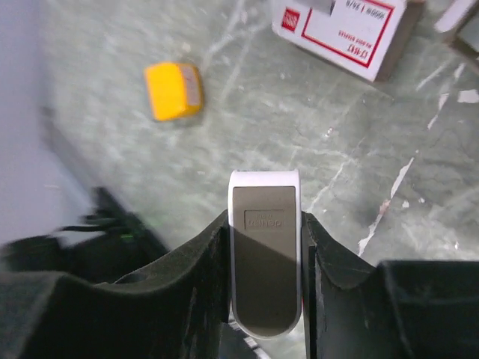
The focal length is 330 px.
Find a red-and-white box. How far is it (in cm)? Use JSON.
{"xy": [355, 31], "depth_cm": 15.1}
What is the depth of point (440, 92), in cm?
14.8
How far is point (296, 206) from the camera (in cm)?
12.5
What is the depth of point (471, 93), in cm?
14.1
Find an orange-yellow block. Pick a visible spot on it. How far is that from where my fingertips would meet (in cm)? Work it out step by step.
Where the fingertips would meet: pixel (270, 218), depth ≈ 14.9 cm
Orange-yellow block: pixel (174, 86), depth ≈ 24.5 cm
Forward = object depth − fingertip depth = 24.5 − 14.9 = 9.6 cm
Right of the fingertips ≈ -7.6 cm
Down from the fingertips ≈ -8.8 cm
Total distance = √(forward² + right² + down²) = √(9.6² + (-7.6)² + (-8.8)²) = 15.1 cm
